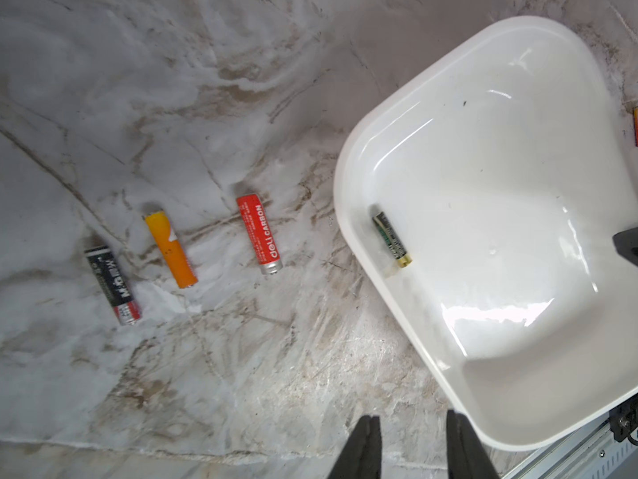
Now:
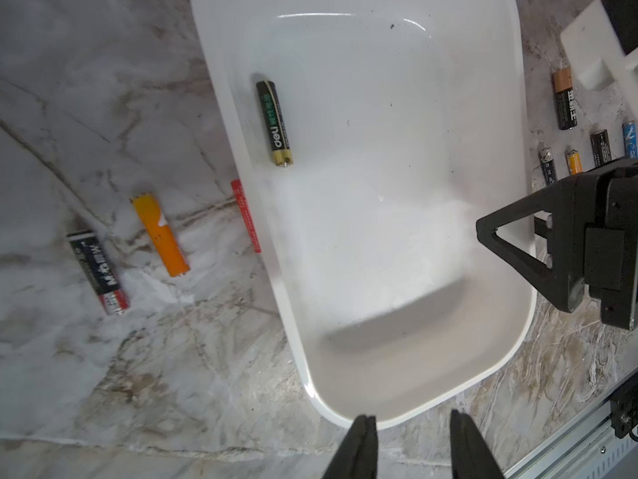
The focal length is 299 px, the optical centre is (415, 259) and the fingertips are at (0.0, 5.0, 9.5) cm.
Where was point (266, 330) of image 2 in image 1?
[269, 338]
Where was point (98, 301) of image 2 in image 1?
[113, 312]
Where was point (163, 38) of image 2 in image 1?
[174, 68]
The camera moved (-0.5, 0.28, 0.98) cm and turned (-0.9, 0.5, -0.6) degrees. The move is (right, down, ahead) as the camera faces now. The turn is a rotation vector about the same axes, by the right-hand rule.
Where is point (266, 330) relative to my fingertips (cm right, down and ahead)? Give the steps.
Match in image 1: (269, 338)
Lens distortion: small
With the camera's turn undone = (269, 338) rotated by (0.9, -0.5, 0.6) degrees = (266, 332)
Shift in y = 332 - 330 = 2 px, too small to triangulate
Depth ≈ 20.4 cm
Right of the camera ≈ -10.2 cm
Down from the camera ≈ 4.5 cm
Offset = (right, down, depth) - fingertips = (-10.2, 4.5, 20.4) - (0.0, 5.0, 9.5) = (-10.2, -0.5, 10.9) cm
Between the fingers? no
